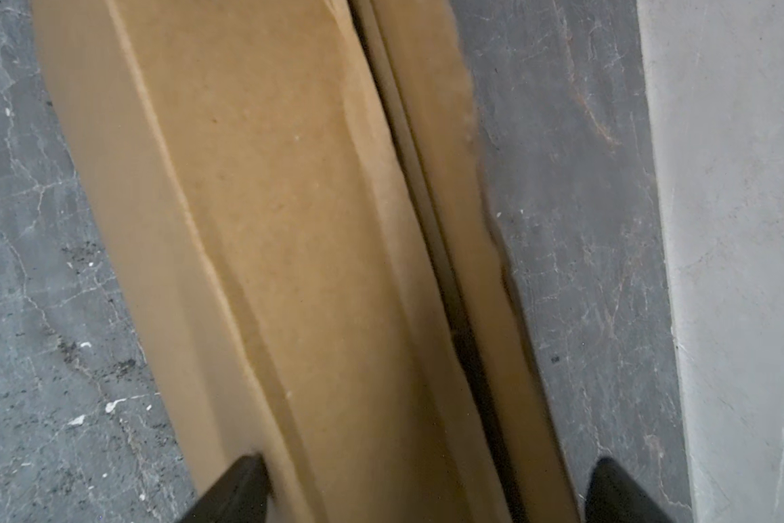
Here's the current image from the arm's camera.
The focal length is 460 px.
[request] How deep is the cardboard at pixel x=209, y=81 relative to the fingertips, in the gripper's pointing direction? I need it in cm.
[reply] Estimated 2.1 cm.
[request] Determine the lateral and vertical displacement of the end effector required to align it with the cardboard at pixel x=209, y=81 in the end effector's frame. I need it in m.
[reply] It's 0.037 m left and 0.071 m up.
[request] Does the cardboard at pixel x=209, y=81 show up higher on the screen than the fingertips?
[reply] Yes.
